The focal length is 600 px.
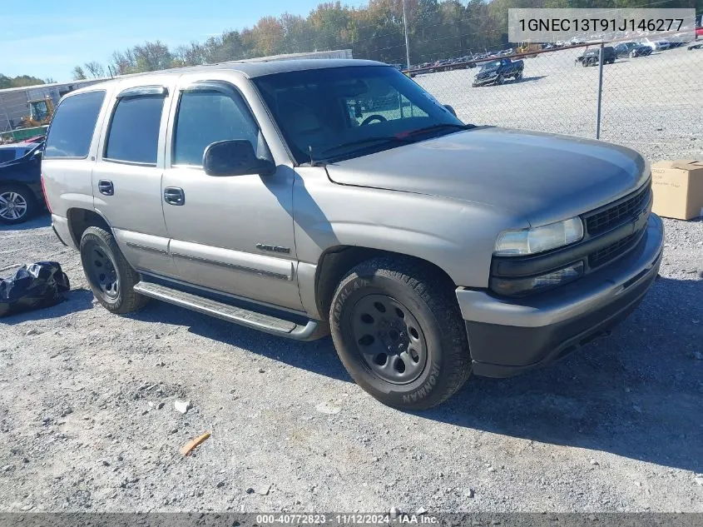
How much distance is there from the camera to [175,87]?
14.1 feet

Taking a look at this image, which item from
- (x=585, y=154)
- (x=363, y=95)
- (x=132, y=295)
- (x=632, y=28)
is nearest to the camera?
(x=585, y=154)

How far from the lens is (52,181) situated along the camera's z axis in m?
5.55

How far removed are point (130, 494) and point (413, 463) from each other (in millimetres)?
1441

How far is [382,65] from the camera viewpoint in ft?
15.6

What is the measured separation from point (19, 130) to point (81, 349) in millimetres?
31137

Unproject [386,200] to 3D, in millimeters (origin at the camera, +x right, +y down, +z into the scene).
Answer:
(180, -325, 3100)

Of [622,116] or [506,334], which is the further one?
[622,116]

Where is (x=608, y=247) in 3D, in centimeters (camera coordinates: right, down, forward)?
(133, -8, 312)

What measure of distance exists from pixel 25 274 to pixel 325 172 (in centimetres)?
404

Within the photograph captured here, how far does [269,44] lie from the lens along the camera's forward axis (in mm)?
50750

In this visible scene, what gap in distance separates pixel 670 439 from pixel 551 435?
56 cm

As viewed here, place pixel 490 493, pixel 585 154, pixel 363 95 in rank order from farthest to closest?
1. pixel 363 95
2. pixel 585 154
3. pixel 490 493

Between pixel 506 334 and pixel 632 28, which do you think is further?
pixel 632 28

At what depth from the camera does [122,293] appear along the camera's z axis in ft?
17.1

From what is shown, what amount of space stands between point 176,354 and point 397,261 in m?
2.22

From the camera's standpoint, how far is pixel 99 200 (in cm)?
495

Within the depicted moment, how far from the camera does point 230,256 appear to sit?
397 cm

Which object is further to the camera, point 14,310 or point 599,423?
point 14,310

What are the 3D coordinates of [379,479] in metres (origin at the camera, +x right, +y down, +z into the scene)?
(0.14, 1.06, 2.96)

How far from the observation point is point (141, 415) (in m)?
3.78

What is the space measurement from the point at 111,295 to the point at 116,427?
2059 mm

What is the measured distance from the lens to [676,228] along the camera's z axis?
588 centimetres
